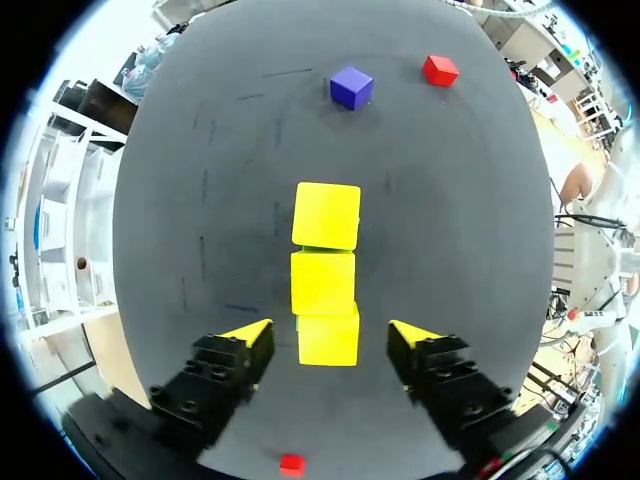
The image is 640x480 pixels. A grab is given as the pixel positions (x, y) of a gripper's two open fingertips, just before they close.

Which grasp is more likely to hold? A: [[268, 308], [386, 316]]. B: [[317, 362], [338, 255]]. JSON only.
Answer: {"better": "A", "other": "finger_hits_object"}

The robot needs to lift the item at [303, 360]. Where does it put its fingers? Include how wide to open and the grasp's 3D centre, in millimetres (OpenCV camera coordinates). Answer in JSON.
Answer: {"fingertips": [[283, 272], [368, 272]], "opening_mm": 52, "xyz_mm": [-2, 17, 127]}

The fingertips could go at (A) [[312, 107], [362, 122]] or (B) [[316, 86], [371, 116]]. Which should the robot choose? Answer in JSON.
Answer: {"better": "B", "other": "misses"}

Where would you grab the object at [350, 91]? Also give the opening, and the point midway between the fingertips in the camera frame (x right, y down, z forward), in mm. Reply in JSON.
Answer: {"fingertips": [[312, 92], [388, 93]], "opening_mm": 80, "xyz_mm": [22, -159, 176]}

